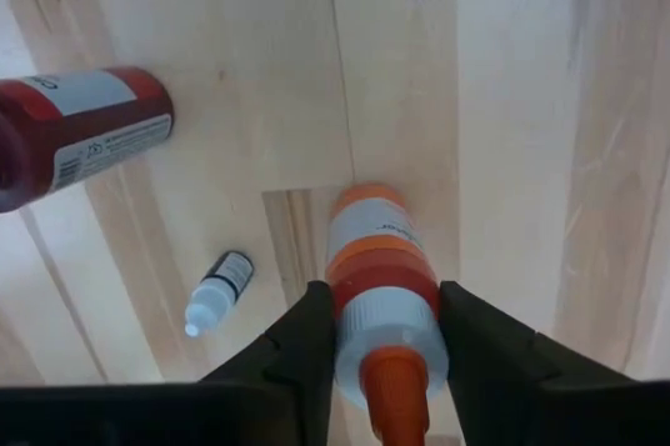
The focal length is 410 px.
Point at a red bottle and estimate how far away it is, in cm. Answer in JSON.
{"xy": [40, 130], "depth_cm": 11.3}
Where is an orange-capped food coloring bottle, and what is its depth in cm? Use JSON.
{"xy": [379, 275], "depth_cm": 10.2}
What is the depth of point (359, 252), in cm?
11.2
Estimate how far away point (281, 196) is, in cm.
18.5
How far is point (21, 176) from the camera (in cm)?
10.9
